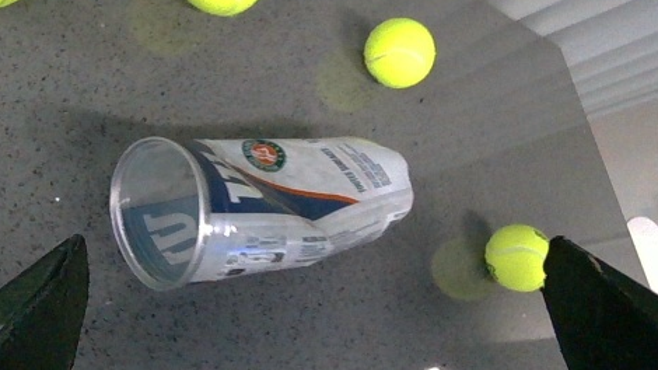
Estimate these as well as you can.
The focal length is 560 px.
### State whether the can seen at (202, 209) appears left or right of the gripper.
left

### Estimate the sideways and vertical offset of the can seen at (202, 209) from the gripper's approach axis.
left 3.5 centimetres / down 8.6 centimetres

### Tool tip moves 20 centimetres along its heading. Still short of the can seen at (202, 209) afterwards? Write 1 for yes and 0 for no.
0

